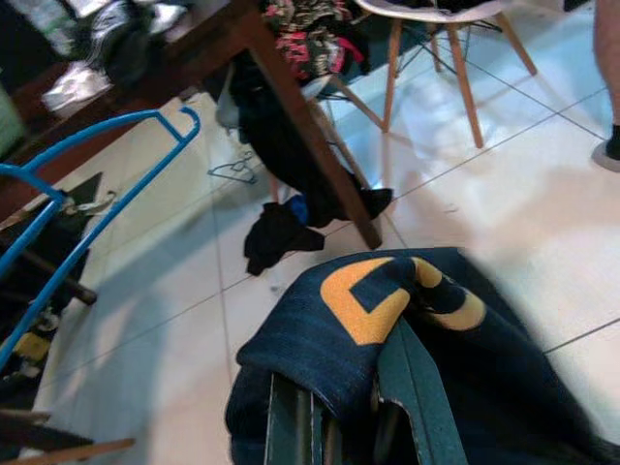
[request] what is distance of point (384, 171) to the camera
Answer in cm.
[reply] 120.5 cm
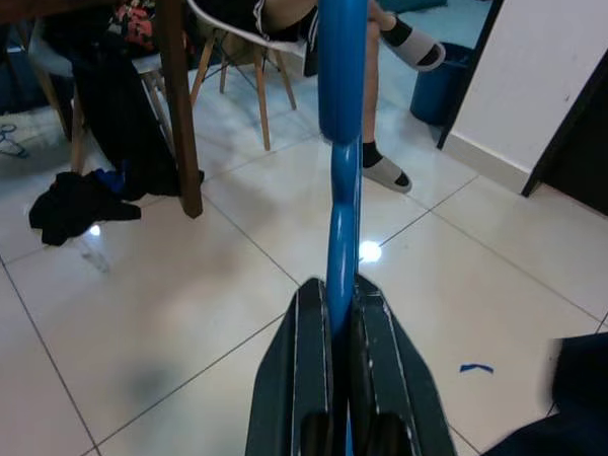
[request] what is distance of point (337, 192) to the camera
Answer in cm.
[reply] 10.6 cm
